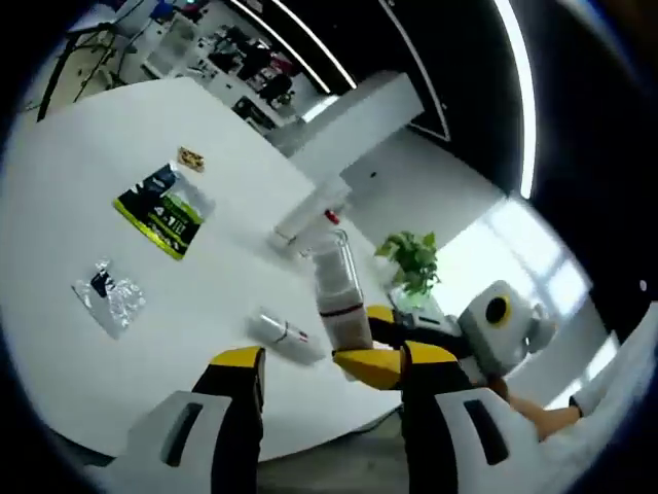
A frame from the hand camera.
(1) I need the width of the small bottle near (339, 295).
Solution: About 2.4 cm.
